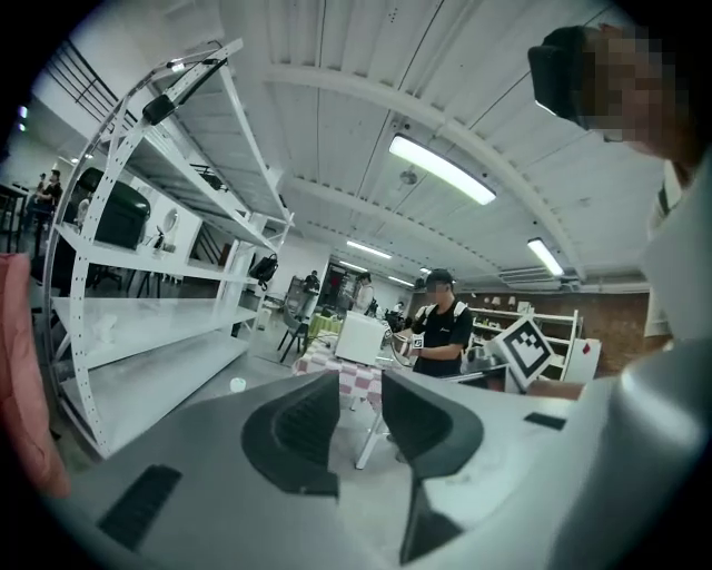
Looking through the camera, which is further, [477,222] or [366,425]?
[477,222]

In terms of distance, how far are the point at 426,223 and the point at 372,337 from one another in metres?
2.846

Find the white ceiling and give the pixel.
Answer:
[333, 100]

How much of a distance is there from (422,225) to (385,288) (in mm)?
2544

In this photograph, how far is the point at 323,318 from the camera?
108.09 inches

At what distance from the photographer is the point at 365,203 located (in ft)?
9.672

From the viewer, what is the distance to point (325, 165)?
2268mm

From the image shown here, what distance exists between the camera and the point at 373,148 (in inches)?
68.85

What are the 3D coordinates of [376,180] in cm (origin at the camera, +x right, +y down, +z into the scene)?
(28.0, -162.7, 234.6)

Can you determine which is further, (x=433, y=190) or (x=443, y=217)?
(x=443, y=217)

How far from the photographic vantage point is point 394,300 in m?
5.326

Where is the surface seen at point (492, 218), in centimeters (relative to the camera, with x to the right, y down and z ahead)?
(212.1, -106.1, 213.8)

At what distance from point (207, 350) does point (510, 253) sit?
5.107m

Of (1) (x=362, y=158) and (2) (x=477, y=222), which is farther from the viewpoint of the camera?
(2) (x=477, y=222)

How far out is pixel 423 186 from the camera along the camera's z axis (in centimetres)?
212.7

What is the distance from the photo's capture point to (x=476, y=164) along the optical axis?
1.414 m

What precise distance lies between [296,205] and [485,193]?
3663mm

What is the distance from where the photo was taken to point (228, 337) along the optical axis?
184.3cm

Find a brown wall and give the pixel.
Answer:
(617, 316)
